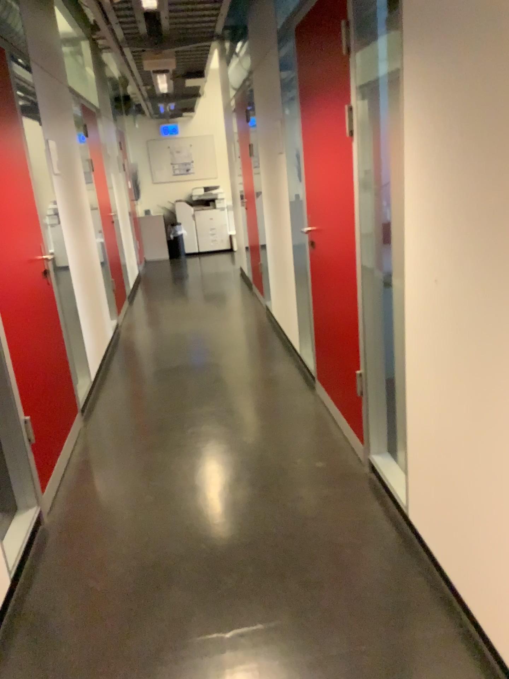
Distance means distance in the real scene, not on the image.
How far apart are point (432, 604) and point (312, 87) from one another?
7.60 ft

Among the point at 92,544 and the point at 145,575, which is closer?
the point at 145,575

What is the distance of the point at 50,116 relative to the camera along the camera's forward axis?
3.72m

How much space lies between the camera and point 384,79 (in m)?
2.08

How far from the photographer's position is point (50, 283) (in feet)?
10.7

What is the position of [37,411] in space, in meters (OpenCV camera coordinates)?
(-1.01, 0.37, 2.59)

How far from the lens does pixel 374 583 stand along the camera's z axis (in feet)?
6.37

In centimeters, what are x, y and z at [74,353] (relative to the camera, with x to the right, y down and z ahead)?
(-112, 13, 348)

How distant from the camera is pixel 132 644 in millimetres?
1779

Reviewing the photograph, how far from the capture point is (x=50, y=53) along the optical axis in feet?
12.4

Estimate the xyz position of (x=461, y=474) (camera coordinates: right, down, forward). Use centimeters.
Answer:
(60, 41, 161)

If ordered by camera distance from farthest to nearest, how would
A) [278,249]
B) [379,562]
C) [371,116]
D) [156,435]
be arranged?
[278,249]
[156,435]
[371,116]
[379,562]

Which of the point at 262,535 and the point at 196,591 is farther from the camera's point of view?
the point at 262,535

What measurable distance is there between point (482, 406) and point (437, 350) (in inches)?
10.8

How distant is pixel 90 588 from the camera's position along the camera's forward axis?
80.7 inches

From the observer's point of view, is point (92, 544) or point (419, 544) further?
point (92, 544)

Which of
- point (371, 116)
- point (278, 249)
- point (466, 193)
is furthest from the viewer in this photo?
point (278, 249)

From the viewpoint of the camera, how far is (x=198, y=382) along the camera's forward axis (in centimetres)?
394

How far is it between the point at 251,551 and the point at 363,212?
1460 mm

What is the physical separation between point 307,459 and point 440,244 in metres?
1.54

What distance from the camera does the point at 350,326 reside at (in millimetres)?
2699

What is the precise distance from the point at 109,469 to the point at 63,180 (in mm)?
2014

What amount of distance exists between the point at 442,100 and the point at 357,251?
1.06 m
